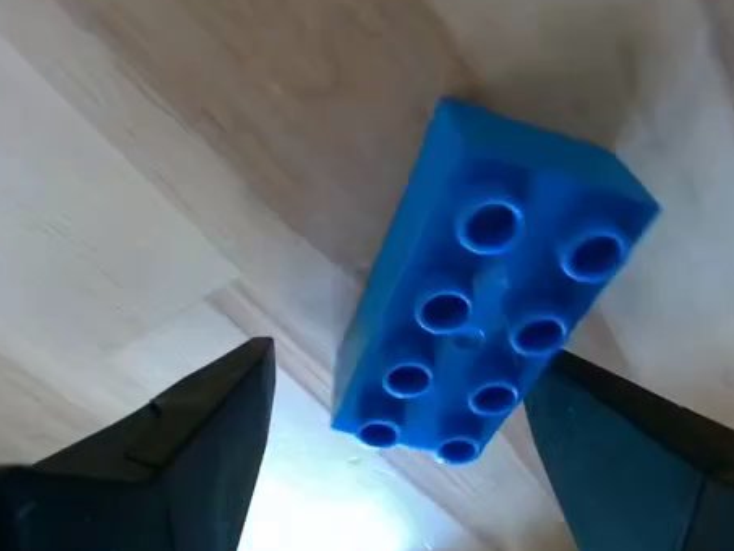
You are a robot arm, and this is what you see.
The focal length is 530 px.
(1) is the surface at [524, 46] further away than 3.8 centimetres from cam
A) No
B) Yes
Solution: B
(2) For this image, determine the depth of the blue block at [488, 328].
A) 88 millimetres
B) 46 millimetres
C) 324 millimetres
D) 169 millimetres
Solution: A
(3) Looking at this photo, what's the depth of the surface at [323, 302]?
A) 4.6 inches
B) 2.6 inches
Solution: A
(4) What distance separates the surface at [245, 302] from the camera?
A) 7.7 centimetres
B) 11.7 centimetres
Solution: B
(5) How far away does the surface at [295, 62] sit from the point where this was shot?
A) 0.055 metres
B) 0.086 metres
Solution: B
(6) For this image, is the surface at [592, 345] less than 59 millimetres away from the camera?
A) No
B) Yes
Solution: A
